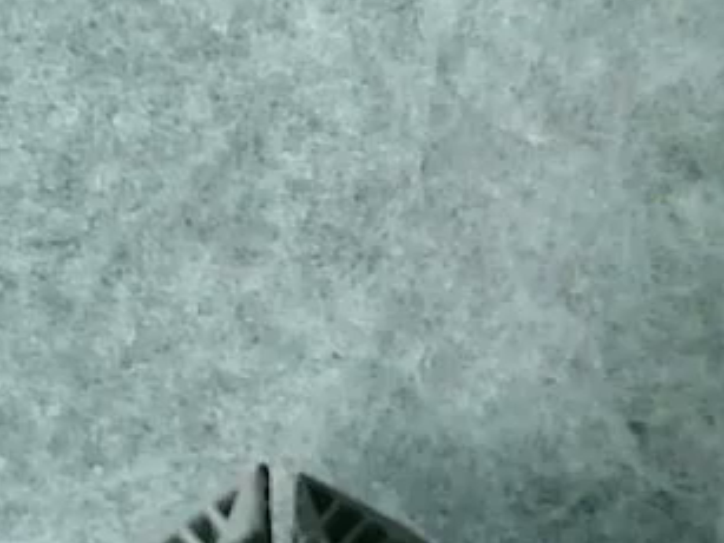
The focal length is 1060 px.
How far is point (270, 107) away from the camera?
0.578ft

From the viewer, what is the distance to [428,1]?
0.18 metres

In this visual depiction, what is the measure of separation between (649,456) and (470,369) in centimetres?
2.9

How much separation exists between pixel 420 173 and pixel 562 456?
0.05 m

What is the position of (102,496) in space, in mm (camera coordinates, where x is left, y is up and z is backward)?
(39, -33, -156)

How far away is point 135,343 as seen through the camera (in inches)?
6.46

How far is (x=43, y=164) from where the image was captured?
175 mm

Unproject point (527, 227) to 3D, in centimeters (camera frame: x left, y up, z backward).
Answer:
(-2.6, 0.7, -16.7)

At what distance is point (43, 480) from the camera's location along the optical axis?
0.517 ft

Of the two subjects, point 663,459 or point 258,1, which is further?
point 258,1

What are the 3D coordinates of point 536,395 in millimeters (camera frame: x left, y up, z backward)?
(-26, -19, -158)

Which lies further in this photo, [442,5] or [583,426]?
[442,5]

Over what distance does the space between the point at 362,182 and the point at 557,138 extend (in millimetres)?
32

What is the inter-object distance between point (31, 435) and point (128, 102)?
2.20 inches

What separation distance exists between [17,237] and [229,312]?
0.119ft

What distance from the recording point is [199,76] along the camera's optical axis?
0.586ft

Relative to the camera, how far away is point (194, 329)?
0.16 m

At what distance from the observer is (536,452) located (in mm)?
155

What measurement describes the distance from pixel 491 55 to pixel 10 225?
8.2 centimetres

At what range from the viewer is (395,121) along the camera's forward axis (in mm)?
174

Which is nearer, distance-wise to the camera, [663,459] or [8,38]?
[663,459]
